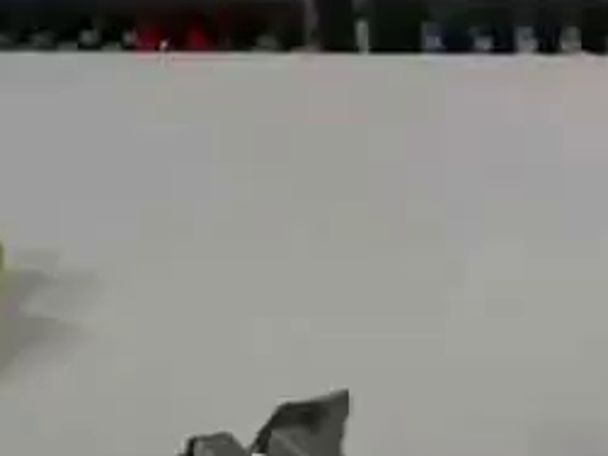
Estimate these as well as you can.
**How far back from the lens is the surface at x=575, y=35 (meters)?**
1.177 m or so.

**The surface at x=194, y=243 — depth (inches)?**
It's roughly 17.1 in from the lens.

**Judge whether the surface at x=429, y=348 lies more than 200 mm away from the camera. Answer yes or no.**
yes

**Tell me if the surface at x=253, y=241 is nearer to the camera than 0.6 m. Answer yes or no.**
yes

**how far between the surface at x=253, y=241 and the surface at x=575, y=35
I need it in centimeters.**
91.7 cm or so.

